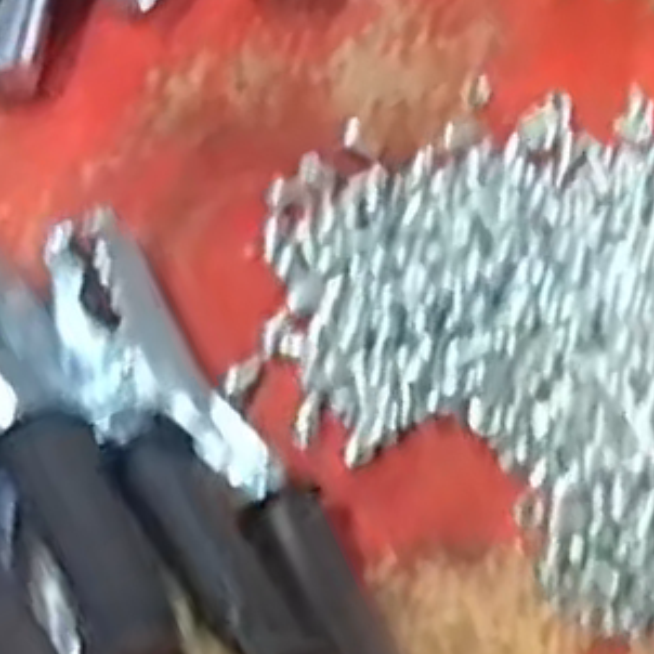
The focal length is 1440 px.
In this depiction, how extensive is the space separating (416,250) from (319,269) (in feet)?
0.09

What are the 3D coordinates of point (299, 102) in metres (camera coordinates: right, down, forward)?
(-0.008, -0.065, 0.412)

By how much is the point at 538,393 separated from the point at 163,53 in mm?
150

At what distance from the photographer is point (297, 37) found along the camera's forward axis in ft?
1.38

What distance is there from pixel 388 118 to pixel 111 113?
79 mm

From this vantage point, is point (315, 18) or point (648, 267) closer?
point (648, 267)

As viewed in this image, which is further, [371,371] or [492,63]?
[492,63]

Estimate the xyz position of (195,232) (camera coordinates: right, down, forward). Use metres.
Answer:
(-0.036, -0.026, 0.393)

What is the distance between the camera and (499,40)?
16.82 inches

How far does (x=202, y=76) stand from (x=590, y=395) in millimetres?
145

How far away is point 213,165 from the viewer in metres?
0.40

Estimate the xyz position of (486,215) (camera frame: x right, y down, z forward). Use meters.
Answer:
(0.043, -0.030, 0.386)

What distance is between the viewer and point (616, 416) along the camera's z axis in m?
0.36

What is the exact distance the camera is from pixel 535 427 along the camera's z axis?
36.6 cm

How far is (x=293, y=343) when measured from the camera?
1.237 ft

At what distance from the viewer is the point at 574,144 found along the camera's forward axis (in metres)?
0.40

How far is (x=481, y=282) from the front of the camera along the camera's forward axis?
0.37 meters

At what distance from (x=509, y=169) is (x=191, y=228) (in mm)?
89

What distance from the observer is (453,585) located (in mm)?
360

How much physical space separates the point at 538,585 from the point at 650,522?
1.24 inches

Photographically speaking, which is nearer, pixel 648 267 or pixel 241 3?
pixel 648 267
